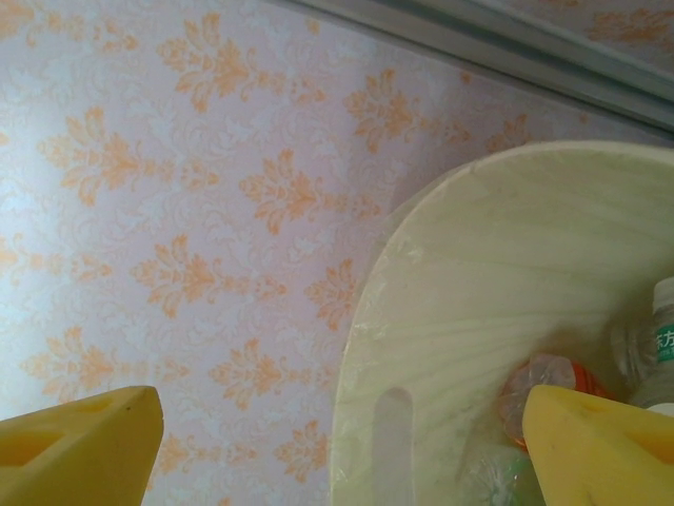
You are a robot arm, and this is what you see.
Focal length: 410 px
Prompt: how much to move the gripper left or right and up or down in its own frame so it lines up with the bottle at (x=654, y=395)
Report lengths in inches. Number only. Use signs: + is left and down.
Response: (-6.4, 3.5)

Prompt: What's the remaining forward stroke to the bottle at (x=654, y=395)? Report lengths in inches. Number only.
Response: 3.5

